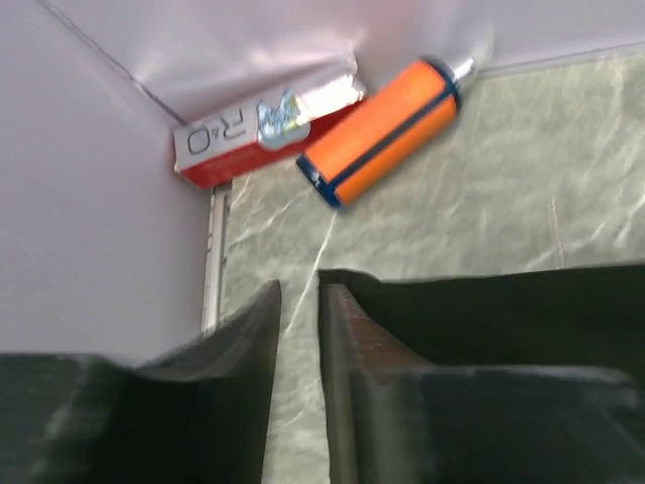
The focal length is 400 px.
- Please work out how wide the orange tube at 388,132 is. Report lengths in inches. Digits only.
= 2.1
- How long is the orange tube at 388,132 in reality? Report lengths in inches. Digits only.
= 5.4
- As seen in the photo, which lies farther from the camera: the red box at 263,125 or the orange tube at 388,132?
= red box
